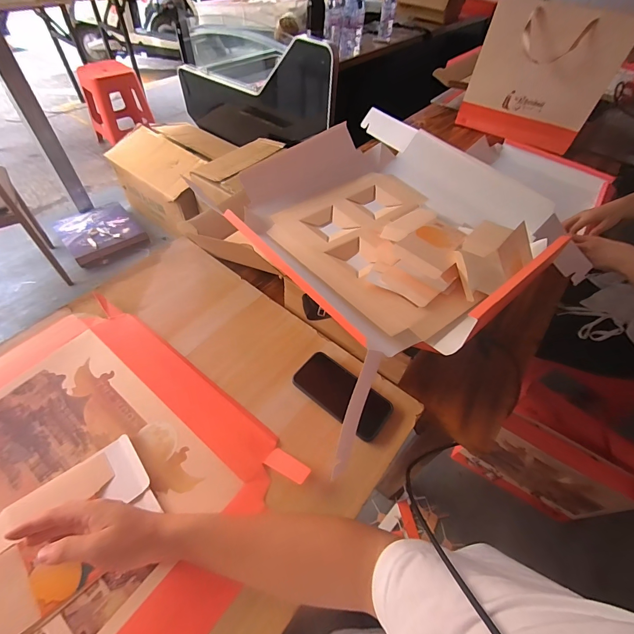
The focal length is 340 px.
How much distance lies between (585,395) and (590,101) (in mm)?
988

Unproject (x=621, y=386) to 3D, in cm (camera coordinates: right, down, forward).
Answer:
(95.1, 21.7, 105.6)

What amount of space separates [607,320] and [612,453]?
0.41 m

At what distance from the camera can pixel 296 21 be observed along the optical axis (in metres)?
1.54

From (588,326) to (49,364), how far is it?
4.198 ft

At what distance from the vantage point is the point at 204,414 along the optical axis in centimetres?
50.3

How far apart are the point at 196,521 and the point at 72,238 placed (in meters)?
1.86

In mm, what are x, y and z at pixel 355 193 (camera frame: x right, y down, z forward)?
(84, -271, 742)

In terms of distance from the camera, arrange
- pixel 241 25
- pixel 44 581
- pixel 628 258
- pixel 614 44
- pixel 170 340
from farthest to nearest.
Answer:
pixel 241 25
pixel 614 44
pixel 628 258
pixel 170 340
pixel 44 581

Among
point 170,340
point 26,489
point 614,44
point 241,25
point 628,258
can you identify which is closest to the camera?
point 26,489

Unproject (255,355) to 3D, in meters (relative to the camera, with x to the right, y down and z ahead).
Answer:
(-0.108, 0.068, 0.590)

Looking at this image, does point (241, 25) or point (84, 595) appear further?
point (241, 25)

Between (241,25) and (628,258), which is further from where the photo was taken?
(241,25)

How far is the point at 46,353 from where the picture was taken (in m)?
0.54

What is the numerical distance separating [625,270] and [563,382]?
0.63m

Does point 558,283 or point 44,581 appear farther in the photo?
point 558,283

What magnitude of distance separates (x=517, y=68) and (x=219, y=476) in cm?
137.6

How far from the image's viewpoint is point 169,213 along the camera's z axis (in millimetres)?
1684

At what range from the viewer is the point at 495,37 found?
103.9 centimetres

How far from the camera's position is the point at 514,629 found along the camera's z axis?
23.5 centimetres

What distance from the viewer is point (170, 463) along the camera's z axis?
464 millimetres

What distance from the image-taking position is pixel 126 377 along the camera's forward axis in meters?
0.52

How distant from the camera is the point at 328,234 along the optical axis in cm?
66.0
